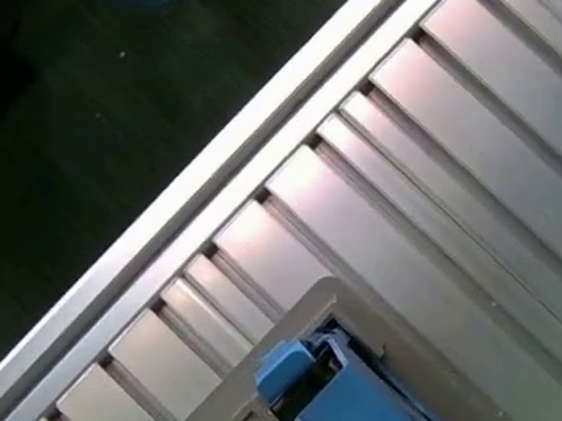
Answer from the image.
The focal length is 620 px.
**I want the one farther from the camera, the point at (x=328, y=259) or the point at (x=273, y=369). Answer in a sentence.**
Of the point at (x=328, y=259) and the point at (x=273, y=369), the more distant from the viewpoint is the point at (x=328, y=259).

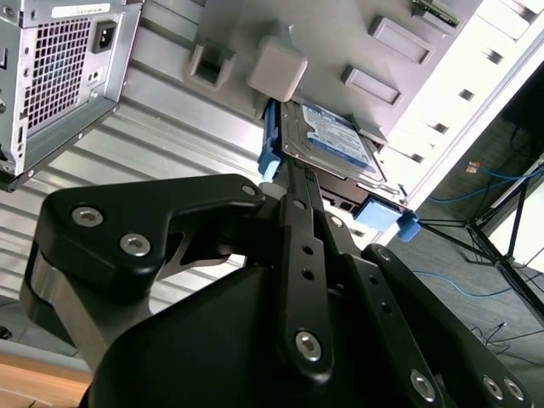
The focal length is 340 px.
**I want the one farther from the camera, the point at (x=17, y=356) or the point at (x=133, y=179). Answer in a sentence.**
Of the point at (x=17, y=356) and the point at (x=133, y=179), the more distant from the viewpoint is the point at (x=17, y=356).

